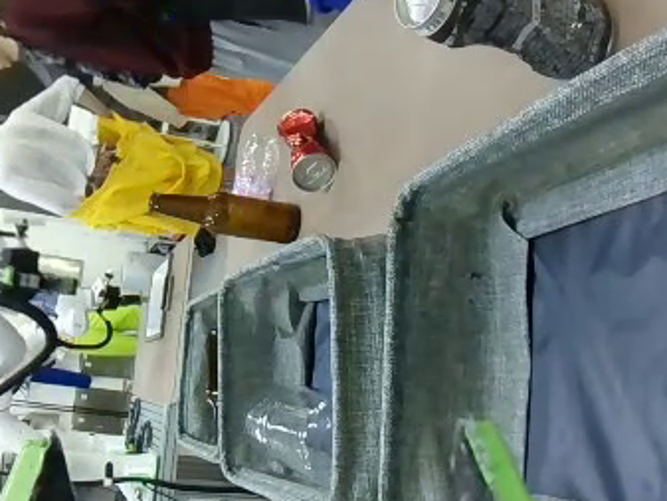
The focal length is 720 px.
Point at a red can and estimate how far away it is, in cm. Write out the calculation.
Location: (299, 127)
Opposite edges: (295, 109), (320, 190)
Size in the image = sqrt((320 - 295)^2 + (190 - 109)^2) = 85 px
Physical size ≈ 10.4 cm
Depth = focal length * physical size / size in the image = 720 * 10.4 / 85 = 88.1 cm
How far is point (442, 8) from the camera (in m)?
0.348
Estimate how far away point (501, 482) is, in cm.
12.2
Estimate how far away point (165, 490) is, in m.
2.202
